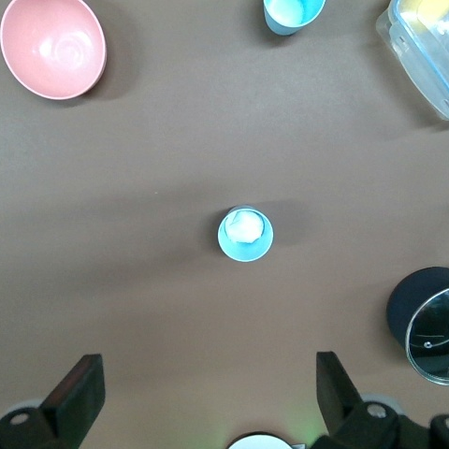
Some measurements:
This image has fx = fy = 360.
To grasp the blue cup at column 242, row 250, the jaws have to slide right.
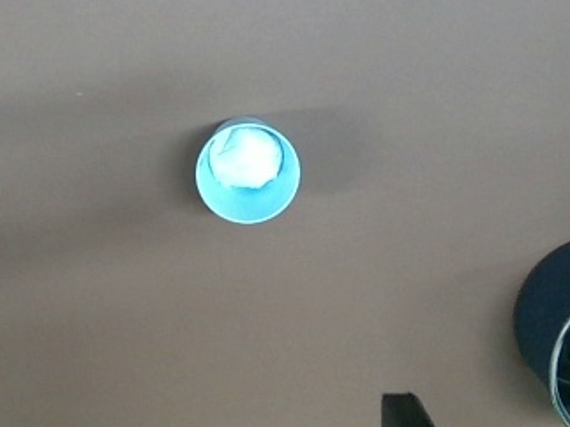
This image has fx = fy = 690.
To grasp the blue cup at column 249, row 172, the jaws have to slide right.
